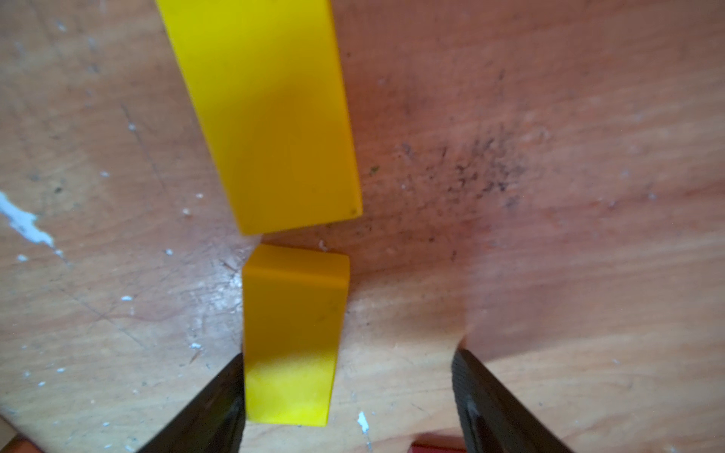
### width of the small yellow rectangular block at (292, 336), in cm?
roughly 2.8 cm

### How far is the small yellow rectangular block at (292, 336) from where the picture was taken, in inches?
roughly 2.9 in

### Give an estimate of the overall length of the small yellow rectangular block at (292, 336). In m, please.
roughly 0.057 m

